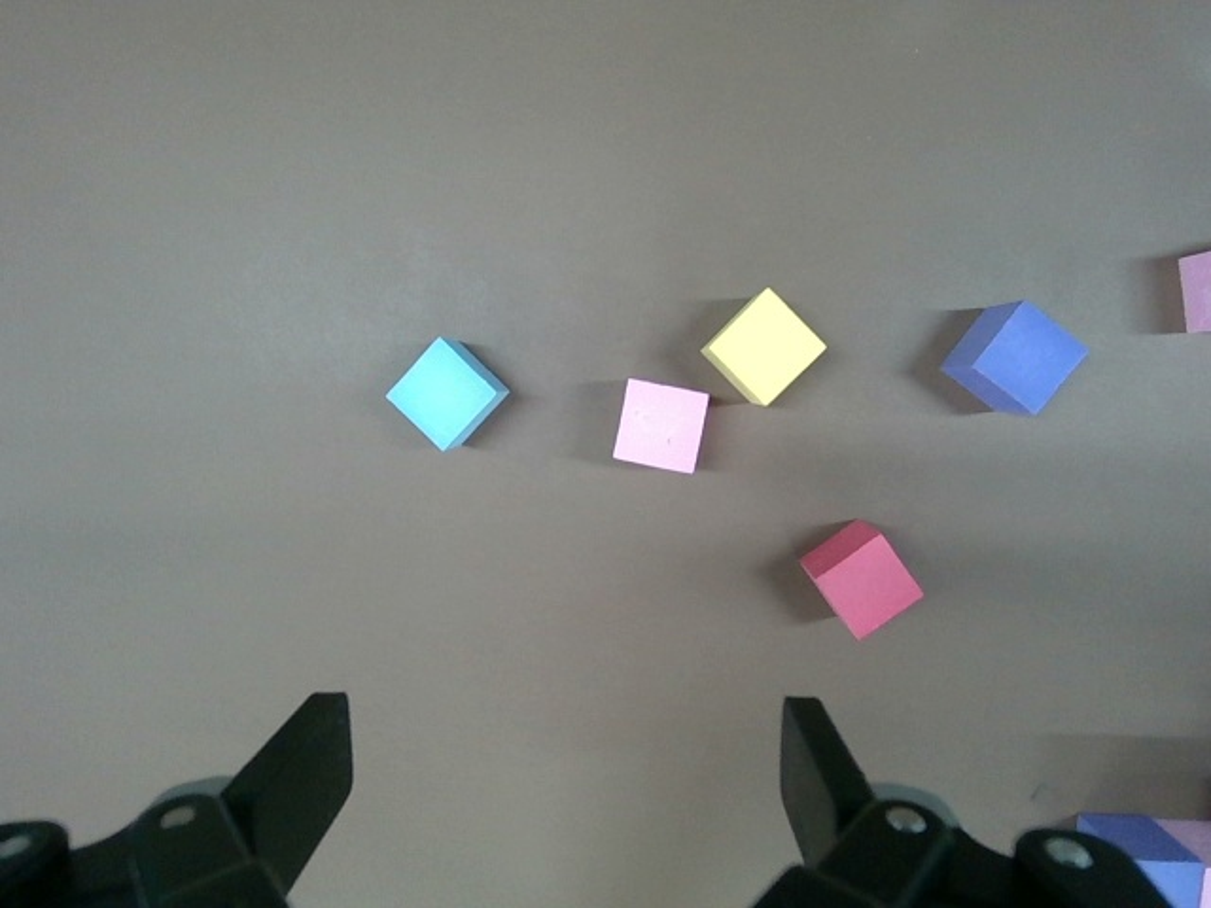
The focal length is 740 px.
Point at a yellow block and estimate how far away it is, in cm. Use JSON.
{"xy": [763, 349], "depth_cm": 52.6}
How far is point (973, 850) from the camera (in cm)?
10.6
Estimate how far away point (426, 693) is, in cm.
63.1
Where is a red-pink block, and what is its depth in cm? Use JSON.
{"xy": [859, 576], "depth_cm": 54.7}
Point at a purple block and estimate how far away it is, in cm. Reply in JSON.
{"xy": [1166, 861], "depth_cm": 56.6}
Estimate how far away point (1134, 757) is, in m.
0.618
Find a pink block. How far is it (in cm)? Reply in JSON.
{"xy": [663, 420], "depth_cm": 53.6}
